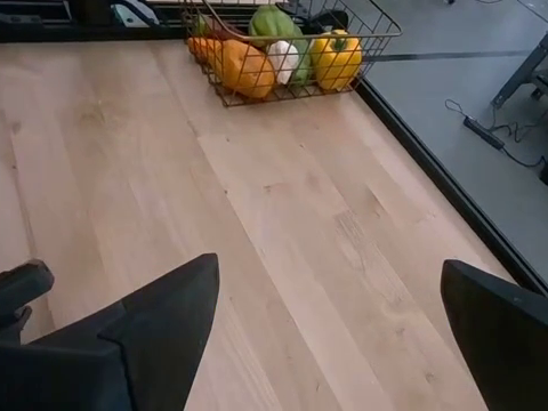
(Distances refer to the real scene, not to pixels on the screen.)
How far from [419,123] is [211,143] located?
197.8 centimetres

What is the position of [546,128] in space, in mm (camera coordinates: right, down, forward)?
(1952, -553, 2499)

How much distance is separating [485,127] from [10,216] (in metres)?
2.582

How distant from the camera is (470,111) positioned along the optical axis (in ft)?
7.849

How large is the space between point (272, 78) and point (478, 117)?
2338 millimetres

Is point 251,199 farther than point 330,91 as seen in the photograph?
No

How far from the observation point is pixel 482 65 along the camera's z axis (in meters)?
2.882

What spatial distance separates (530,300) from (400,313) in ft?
1.117

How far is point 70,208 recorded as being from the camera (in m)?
0.377

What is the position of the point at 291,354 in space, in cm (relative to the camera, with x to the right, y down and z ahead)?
(1.7, 13.7, 33.9)

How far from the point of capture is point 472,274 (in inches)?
3.51

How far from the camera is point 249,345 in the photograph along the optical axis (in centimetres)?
33.6

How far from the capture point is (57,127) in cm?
43.3

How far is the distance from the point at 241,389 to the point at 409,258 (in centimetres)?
24.7

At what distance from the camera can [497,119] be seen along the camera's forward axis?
2.417 metres

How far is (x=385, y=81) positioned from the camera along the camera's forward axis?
236.2cm

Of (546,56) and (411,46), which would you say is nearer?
(546,56)

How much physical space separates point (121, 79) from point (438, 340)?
0.504 metres

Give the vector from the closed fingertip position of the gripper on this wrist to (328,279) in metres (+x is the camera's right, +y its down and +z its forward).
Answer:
(0.040, 0.060, 0.288)

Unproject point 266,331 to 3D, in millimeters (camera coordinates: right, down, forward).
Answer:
(-6, 118, 347)

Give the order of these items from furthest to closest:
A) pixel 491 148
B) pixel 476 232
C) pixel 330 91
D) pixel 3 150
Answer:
pixel 491 148, pixel 330 91, pixel 476 232, pixel 3 150

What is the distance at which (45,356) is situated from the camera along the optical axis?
45 millimetres

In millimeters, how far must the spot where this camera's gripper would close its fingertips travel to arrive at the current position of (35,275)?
214

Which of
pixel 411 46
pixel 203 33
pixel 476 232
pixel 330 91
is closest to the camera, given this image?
pixel 476 232

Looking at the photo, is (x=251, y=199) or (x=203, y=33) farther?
(x=203, y=33)

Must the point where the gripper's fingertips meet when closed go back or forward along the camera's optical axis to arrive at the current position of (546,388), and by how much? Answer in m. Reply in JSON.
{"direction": "back", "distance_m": 0.044}

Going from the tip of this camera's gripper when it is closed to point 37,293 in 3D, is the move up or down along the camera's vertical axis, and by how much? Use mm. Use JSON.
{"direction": "down", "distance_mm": 36}
